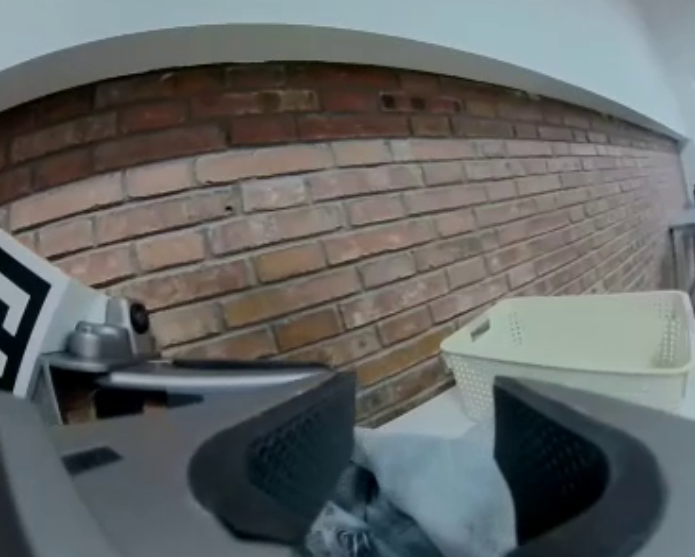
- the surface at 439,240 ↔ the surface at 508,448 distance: 533 mm
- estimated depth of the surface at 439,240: 572 mm
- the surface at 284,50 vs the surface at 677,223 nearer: the surface at 284,50
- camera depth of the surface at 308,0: 344 mm
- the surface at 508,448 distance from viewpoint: 76 mm
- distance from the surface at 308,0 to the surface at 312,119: 205 mm
